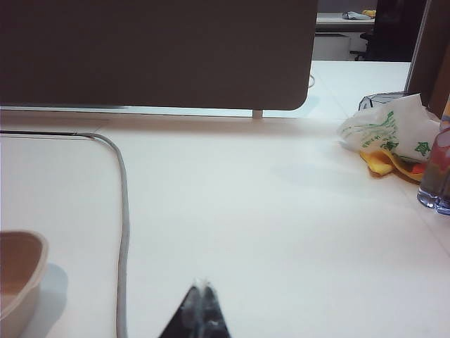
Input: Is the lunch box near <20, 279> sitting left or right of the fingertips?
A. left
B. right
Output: A
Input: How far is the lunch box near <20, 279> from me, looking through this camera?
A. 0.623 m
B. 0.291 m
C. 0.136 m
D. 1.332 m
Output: B
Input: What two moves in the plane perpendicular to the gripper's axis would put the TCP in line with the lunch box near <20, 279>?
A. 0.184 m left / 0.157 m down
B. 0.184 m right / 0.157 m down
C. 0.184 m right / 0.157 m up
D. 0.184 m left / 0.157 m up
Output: A
